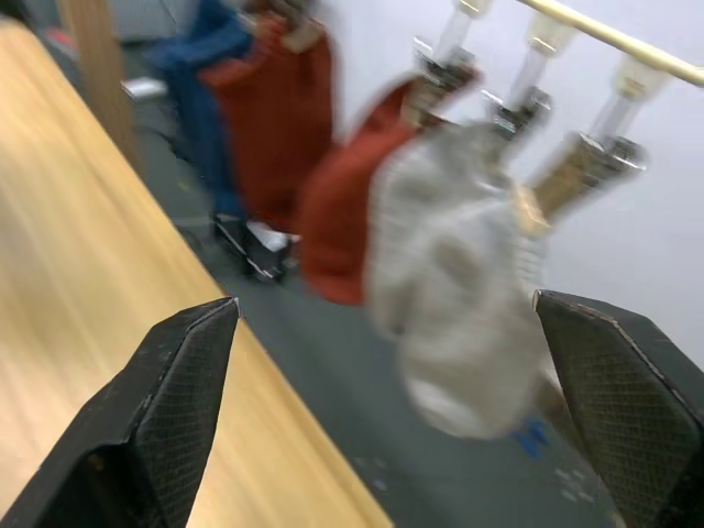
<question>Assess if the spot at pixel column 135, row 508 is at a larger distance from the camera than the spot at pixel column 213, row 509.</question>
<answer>No</answer>
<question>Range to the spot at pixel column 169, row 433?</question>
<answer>~2.6in</answer>
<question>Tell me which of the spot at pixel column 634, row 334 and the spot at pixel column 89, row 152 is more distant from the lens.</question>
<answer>The spot at pixel column 89, row 152</answer>
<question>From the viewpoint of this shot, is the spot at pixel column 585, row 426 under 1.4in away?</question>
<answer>No</answer>
